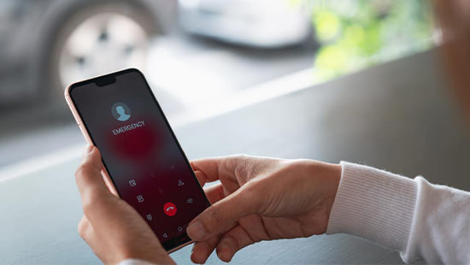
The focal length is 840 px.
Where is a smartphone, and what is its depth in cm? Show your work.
Location: (138, 152)
Edge pixels: (96, 77), (190, 241)
Apparent span = √((190 − 96)² + (241 − 77)²) = 189 px
Actual span ≈ 13.4 cm
Depth = focal length × actual span / apparent span = 840 × 13.4 / 189 = 59.6 cm
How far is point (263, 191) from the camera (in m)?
0.573
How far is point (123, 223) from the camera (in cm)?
49.4
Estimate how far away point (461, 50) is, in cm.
45.4
